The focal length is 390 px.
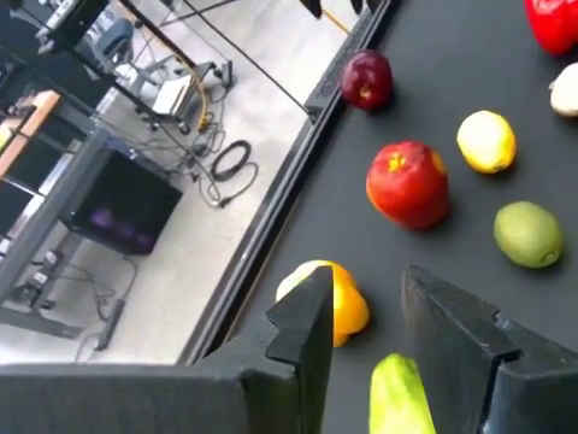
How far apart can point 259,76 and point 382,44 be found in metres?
2.303

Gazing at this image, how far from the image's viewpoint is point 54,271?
8.683 ft

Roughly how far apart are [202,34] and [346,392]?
3907 millimetres

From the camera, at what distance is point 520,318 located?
0.974ft

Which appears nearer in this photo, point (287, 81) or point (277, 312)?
point (277, 312)

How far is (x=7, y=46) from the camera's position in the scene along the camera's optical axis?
3.302m

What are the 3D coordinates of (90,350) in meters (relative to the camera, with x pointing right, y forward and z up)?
(-1.154, 2.404, -0.784)

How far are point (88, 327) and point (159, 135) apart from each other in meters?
1.489

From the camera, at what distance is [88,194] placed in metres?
2.243

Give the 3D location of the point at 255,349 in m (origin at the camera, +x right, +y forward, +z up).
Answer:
(-0.005, 0.063, -0.021)

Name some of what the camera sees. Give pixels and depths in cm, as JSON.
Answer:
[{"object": "green pepper", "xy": [400, 396], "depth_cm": 28.3}]

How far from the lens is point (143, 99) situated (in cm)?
339.5

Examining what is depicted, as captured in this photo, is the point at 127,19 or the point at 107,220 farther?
the point at 127,19

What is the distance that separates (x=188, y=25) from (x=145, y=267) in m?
2.218

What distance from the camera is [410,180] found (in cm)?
33.8

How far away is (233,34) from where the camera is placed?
11.265 ft

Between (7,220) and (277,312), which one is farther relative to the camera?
(7,220)

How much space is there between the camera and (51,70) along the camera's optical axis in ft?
10.382
